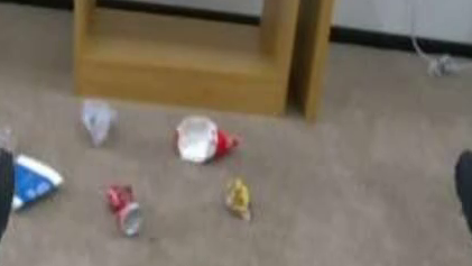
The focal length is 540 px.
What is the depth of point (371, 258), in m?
1.073
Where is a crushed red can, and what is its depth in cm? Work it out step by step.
Position in the image: (123, 204)
Edges: (115, 185), (136, 234)
Apparent size = √((136 − 115)² + (234 − 185)²) = 53 px
Real size ≈ 9.9 cm
Distance = focal length × real size / apparent size = 540 × 9.9 / 53 = 100.9 cm
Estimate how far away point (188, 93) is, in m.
1.475
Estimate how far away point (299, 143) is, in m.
1.415
